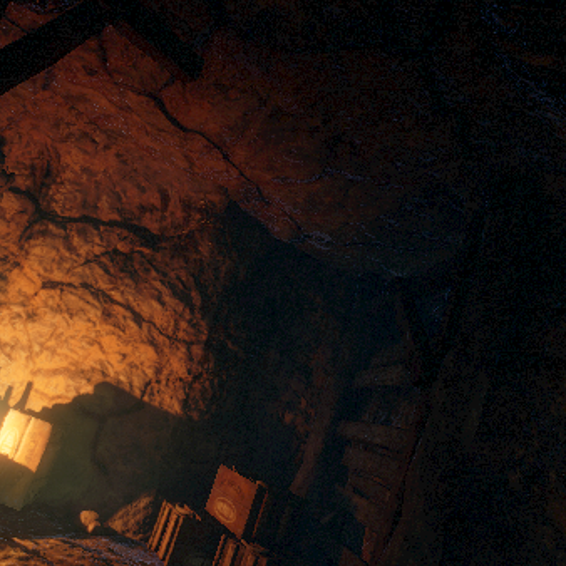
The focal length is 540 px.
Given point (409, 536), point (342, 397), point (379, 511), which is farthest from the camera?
point (342, 397)

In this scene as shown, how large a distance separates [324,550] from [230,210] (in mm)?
4419

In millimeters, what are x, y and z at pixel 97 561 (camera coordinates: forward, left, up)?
(4937, 1818, -2728)

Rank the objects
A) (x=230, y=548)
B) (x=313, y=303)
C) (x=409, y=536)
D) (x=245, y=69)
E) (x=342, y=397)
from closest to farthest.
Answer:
(x=409, y=536) < (x=245, y=69) < (x=230, y=548) < (x=342, y=397) < (x=313, y=303)

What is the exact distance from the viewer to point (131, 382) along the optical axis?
724cm

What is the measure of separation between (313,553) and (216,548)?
1825 mm

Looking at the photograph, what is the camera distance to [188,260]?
744cm

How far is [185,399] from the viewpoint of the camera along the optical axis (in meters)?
7.21

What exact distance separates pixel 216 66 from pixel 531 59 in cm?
231

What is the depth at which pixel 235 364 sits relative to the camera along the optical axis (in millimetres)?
7523

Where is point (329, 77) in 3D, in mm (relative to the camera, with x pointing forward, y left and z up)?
(4176, -324, 1527)

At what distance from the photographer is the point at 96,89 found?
5.62 meters

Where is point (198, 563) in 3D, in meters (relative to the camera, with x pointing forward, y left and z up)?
(5.87, 0.98, -3.22)

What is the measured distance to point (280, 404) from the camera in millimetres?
7750

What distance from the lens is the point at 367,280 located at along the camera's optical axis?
314 inches

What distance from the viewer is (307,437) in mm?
7637

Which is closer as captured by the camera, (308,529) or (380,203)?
(380,203)

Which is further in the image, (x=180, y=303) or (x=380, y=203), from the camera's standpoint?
(x=180, y=303)

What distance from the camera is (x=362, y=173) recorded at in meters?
5.40

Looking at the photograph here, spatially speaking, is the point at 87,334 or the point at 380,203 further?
the point at 87,334

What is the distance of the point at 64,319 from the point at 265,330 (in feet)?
9.47

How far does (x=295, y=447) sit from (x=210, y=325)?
7.05 feet

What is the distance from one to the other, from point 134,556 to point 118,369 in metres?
2.49
